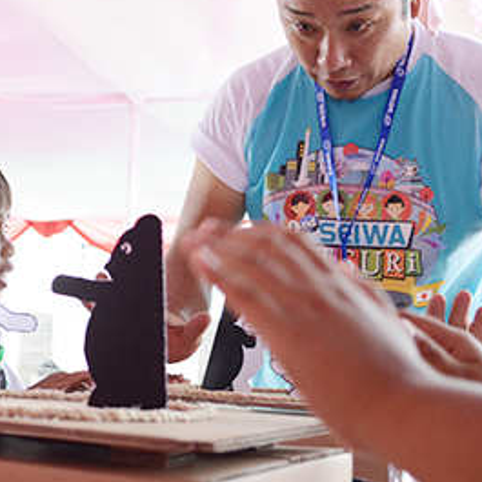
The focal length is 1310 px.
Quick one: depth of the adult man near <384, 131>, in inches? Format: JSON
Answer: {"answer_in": 57.7}
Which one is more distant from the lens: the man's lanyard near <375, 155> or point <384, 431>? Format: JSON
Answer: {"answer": "man's lanyard near <375, 155>"}
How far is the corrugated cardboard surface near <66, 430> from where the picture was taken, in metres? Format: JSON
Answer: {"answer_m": 0.813}
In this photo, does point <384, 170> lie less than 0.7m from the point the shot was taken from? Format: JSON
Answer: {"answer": false}
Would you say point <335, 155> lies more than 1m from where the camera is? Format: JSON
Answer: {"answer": true}
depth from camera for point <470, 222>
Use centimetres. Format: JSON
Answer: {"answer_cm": 144.7}
